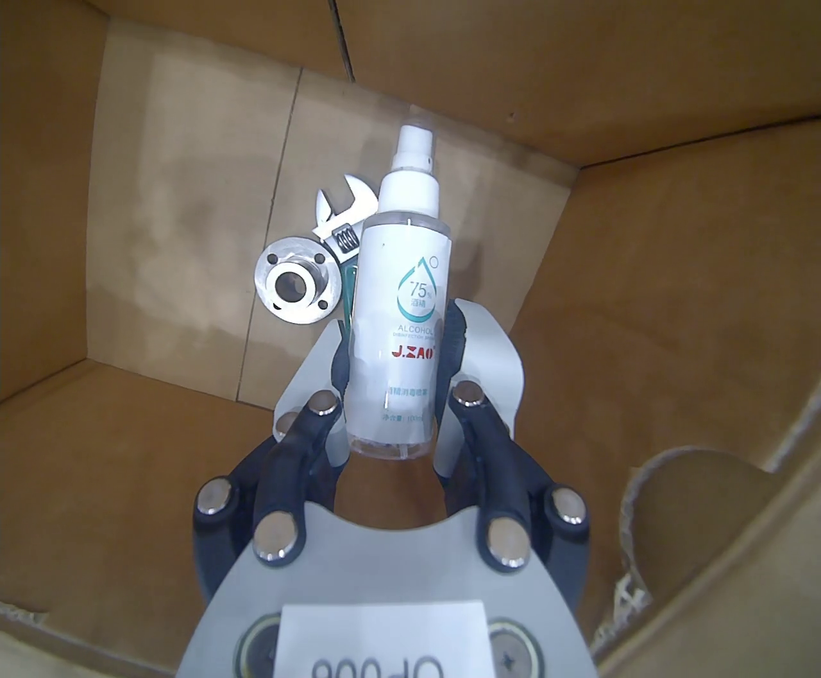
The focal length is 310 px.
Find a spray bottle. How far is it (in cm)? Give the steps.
Position in the image: (397, 323)
Opposite edges: (385, 458), (415, 125)
Apparent size = sqrt((415 - 385)^2 + (458 - 125)^2) = 334 px
Real size ≈ 12.9 cm
Depth = focal length * real size / apparent size = 310 * 12.9 / 334 = 12.0 cm
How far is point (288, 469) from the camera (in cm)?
7.0
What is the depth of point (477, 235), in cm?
19.4
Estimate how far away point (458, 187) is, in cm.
18.5
